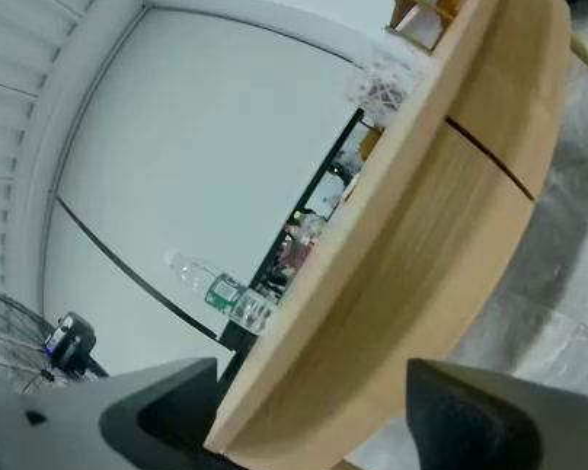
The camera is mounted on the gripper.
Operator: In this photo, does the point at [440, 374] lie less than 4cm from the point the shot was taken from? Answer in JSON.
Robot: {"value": false}
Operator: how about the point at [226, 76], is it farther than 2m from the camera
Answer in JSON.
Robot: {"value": false}
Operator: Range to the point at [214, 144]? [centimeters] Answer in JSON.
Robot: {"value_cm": 119}
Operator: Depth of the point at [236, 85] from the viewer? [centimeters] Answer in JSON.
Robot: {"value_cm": 116}
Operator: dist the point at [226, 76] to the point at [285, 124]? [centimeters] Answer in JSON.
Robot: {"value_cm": 51}
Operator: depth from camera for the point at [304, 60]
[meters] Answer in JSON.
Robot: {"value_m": 1.10}
